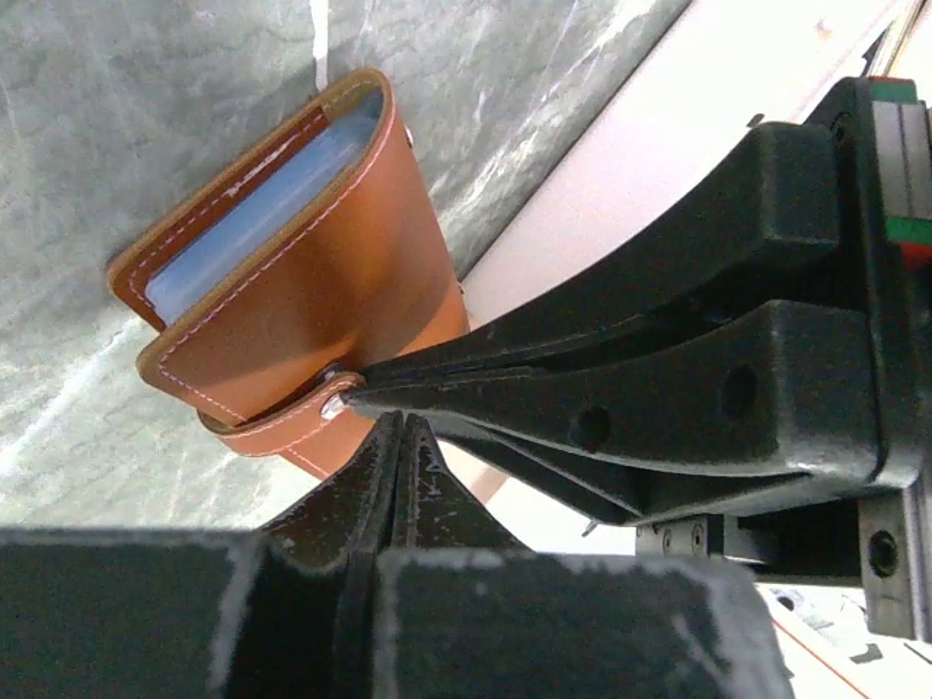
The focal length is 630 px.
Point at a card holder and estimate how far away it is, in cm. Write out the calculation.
Position in the image: (332, 297)
Edges: (181, 398), (429, 202)
Size in pixels = √((429 - 181)² + (398 - 202)²) = 316 px
True size ≈ 7.3 cm
Depth = focal length × true size / size in pixels = 630 × 7.3 / 316 = 14.6 cm
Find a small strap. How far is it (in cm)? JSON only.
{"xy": [259, 437], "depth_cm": 15.9}
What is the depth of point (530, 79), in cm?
18.4
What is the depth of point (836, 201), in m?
0.09
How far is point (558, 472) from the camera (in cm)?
14.9
